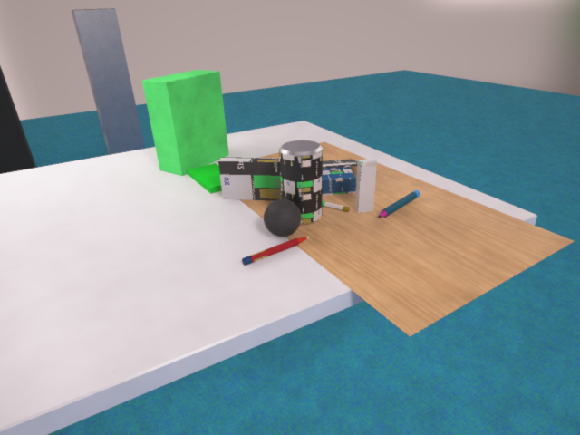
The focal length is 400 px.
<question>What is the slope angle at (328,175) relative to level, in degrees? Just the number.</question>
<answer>1</answer>
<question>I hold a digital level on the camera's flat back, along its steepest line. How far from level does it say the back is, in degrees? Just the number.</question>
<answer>62</answer>
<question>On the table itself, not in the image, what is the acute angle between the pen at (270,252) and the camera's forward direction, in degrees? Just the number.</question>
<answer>57</answer>
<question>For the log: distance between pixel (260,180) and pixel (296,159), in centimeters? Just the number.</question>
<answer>14</answer>
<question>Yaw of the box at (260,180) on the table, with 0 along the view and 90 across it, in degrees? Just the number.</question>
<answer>81</answer>
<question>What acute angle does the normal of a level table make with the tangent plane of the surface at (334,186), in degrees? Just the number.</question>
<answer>0</answer>
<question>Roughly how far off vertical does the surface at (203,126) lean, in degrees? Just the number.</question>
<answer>0</answer>
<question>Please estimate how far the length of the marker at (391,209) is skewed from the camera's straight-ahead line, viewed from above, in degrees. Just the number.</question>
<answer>46</answer>
